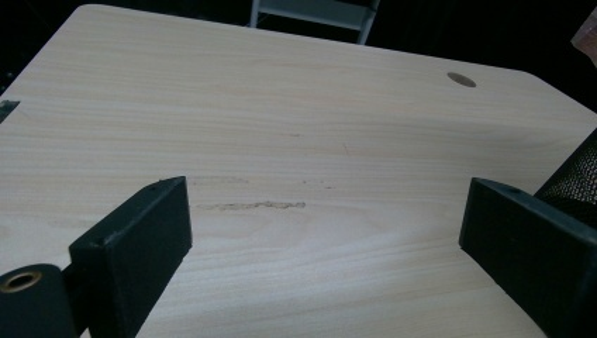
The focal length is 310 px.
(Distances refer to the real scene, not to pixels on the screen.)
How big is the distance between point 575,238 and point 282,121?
250 mm

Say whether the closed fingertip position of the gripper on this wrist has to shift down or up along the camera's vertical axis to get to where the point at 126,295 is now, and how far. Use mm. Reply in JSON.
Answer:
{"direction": "down", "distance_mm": 19}

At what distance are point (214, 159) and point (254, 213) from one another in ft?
0.191

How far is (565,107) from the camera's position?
507 mm

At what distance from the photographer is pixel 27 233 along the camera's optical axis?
16.5cm

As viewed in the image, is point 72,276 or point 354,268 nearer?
point 72,276

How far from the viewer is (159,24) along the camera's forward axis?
0.392 meters

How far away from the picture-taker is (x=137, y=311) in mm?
69

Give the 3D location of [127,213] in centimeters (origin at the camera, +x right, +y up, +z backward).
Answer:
(-4.0, -1.0, -7.2)

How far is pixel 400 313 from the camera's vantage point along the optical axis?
177 mm

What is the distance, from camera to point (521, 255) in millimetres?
73

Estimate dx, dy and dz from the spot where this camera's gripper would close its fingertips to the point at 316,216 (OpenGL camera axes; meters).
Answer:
(0.003, -0.026, -0.104)

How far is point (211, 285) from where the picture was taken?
0.545ft

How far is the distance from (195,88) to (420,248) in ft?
0.817

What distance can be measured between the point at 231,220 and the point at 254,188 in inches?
1.31

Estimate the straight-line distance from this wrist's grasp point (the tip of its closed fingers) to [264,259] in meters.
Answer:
0.090

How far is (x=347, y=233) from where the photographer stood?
21.2 centimetres

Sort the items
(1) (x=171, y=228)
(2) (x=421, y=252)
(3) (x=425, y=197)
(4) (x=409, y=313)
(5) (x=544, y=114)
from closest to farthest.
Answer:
(1) (x=171, y=228) → (4) (x=409, y=313) → (2) (x=421, y=252) → (3) (x=425, y=197) → (5) (x=544, y=114)

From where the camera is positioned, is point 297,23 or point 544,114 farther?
point 297,23

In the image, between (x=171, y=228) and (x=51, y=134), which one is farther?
(x=51, y=134)

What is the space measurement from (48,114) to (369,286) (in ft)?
0.871

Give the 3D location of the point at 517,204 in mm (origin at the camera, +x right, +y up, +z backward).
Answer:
(54, -9, -75)

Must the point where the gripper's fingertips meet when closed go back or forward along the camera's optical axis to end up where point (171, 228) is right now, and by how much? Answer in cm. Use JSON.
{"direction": "back", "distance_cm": 3.0}

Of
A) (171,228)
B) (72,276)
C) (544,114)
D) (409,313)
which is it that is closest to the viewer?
(72,276)

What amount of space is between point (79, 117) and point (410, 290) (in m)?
0.272

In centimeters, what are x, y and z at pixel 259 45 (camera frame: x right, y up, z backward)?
(-5.3, 16.7, -41.2)

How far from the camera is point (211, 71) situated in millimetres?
333
